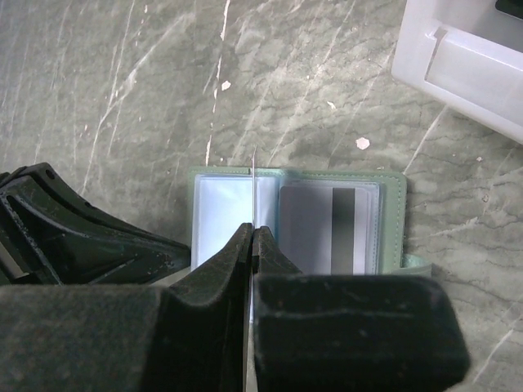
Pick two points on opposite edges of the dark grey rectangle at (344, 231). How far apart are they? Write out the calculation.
Actual size ≈ 1.2 cm
Edge pixels: (332, 231), (354, 231)
Size in the image = 354 − 332 = 22 px
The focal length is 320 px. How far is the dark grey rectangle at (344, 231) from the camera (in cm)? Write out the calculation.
Depth = focal length × actual size / size in the image = 320 × 1.2 / 22 = 17.5 cm
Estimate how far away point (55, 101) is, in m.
0.394
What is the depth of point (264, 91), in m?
0.213
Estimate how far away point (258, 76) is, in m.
0.216
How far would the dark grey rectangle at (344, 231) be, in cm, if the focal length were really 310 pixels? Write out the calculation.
Depth = focal length × actual size / size in the image = 310 × 1.2 / 22 = 16.9 cm
